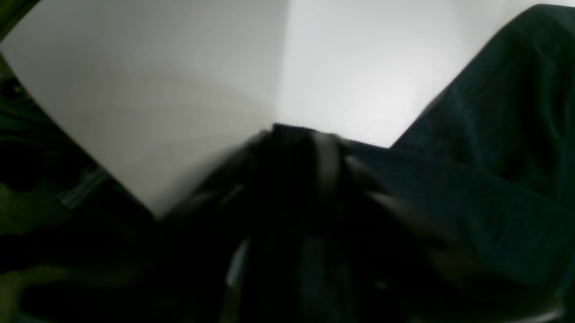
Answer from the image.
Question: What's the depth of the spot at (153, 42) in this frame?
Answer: 4.4 inches.

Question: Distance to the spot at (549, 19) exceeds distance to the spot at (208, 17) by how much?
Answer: 1.0 inches.

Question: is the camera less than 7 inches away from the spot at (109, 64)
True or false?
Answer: True.

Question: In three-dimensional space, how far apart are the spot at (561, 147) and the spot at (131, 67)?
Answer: 9.0 inches.

